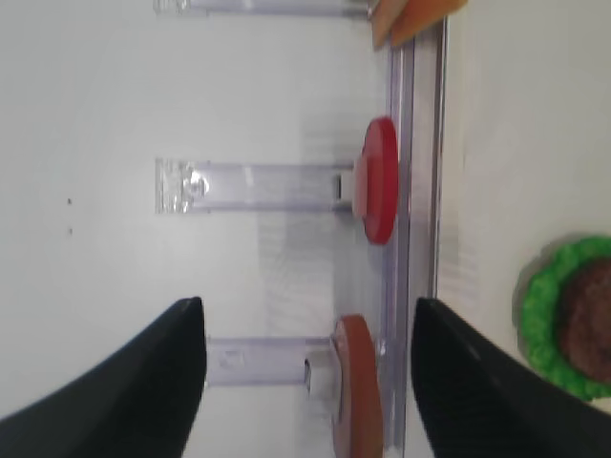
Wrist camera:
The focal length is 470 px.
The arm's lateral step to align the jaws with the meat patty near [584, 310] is 7.5 inches right.
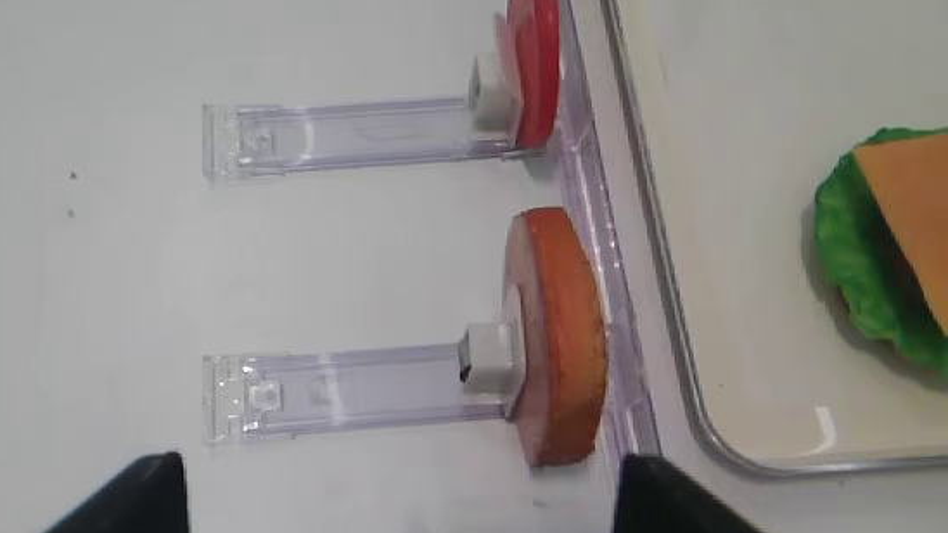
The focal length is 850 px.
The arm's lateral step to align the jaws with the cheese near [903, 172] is 8.1 inches right.
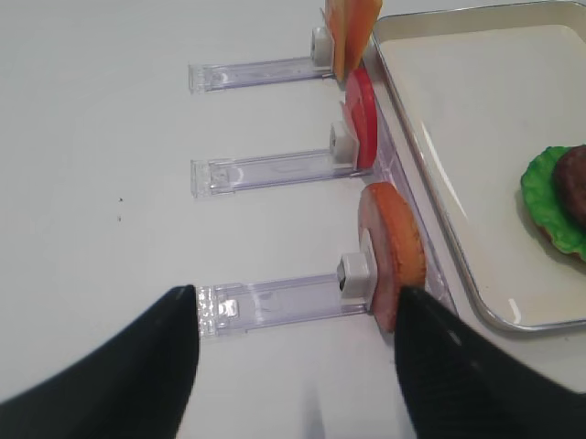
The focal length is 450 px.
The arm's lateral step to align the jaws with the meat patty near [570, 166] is 8.4 inches right.
